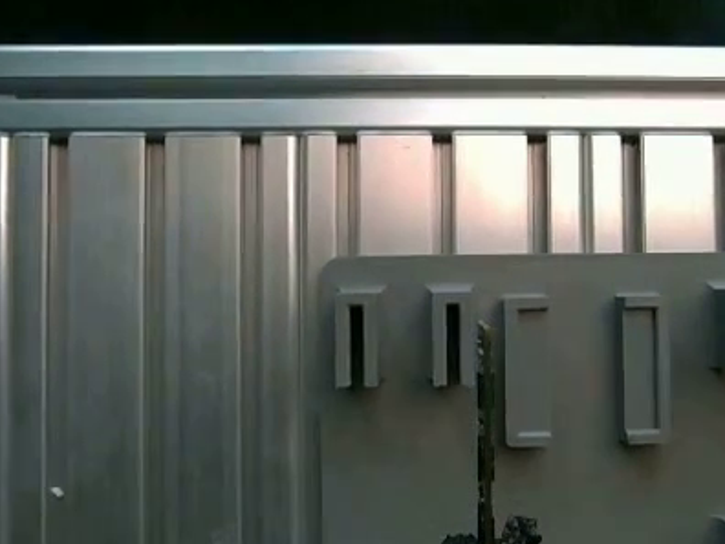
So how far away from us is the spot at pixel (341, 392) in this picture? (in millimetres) Approx. 295 millimetres.
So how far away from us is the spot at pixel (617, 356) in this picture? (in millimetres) Approx. 283 millimetres.
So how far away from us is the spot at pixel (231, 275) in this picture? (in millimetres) Approx. 304 millimetres.
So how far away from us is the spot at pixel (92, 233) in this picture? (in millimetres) Approx. 308 millimetres.
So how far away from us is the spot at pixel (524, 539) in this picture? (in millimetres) Approx. 154 millimetres.
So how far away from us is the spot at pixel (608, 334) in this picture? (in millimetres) Approx. 286 millimetres.
